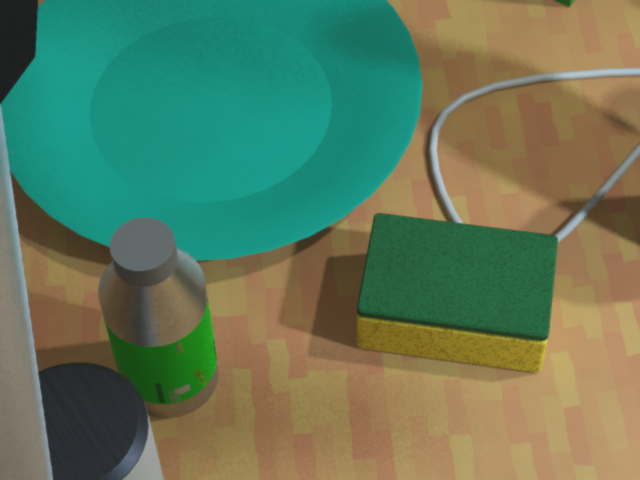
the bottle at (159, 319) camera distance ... 675 mm.
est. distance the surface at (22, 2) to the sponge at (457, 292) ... 560 mm.
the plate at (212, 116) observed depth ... 857 mm.
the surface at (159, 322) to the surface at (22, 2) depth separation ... 481 mm.
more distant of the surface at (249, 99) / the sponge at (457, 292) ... The surface at (249, 99).
